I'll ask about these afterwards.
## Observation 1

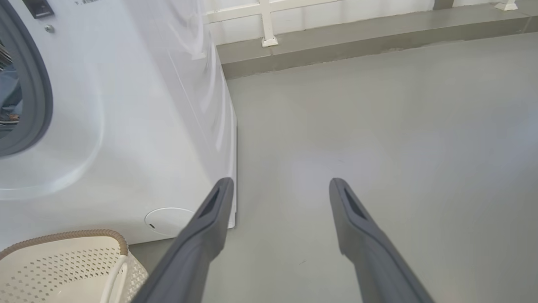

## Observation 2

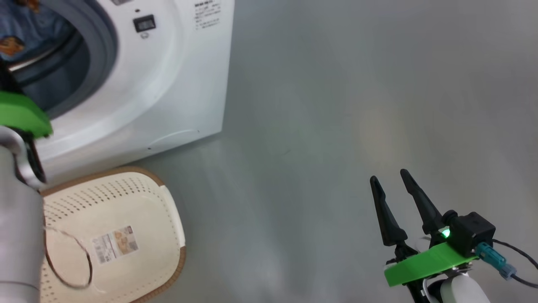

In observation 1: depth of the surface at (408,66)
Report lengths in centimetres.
89.6

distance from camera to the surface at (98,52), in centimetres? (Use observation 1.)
24.6

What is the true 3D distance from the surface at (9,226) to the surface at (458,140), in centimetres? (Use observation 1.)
98.2

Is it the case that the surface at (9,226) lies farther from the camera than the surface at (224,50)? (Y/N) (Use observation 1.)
N

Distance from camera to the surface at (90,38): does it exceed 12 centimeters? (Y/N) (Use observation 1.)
Y

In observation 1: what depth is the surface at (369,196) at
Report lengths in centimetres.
52.5

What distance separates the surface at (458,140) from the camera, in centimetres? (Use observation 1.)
59.2

